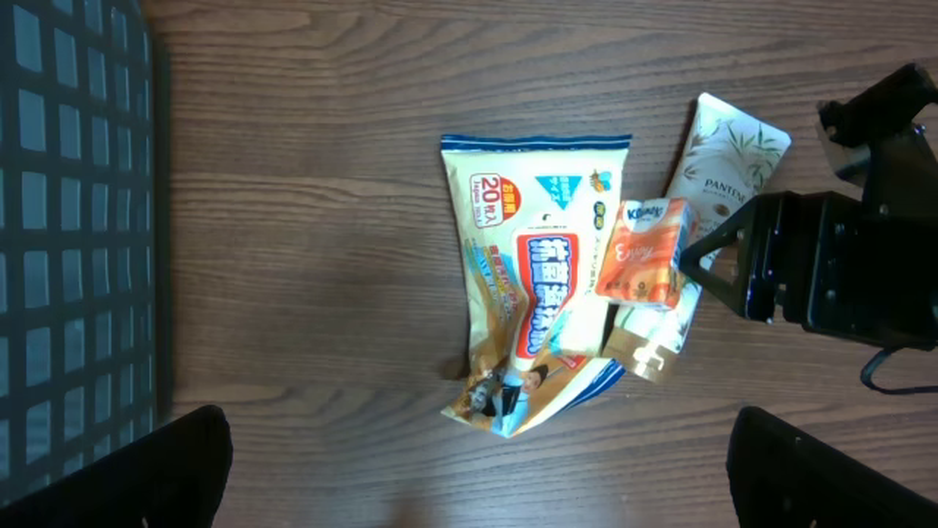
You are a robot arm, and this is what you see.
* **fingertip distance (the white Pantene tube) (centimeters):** 33.5
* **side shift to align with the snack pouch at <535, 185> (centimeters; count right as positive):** 4.5
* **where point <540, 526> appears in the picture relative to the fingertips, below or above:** below
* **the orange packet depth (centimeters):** 32.4
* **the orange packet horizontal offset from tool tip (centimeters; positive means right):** 11.5
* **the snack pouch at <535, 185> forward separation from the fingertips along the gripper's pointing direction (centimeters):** 24.8
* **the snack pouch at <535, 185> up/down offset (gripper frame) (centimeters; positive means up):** -2.3
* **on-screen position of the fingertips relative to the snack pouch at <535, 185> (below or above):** below
